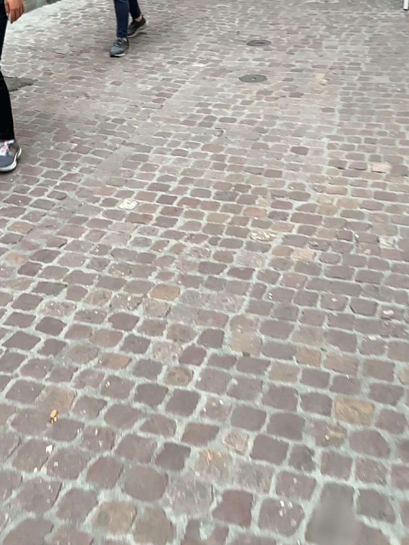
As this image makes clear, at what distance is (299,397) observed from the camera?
2171 millimetres

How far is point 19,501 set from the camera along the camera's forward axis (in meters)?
1.82

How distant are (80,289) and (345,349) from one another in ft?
3.25

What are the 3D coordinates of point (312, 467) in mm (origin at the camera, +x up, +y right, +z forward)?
(-513, 283, 1932)

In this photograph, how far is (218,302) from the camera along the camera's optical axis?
8.52 feet

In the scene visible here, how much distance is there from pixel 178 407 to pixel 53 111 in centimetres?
268

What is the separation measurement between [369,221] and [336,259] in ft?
1.24

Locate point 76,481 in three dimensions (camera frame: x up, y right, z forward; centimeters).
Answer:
(-54, -33, 188)

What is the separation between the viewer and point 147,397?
7.11 feet

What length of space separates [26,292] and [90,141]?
149 cm

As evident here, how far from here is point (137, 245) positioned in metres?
2.95

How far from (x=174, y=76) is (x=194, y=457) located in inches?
136

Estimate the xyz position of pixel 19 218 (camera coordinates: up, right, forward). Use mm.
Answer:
(239, -821, 3140)

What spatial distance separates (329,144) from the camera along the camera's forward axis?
3899mm

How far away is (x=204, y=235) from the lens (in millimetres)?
3030

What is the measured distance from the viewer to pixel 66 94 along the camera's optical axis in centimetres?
452

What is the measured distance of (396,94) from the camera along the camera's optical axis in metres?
4.58

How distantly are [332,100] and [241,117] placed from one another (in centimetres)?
65
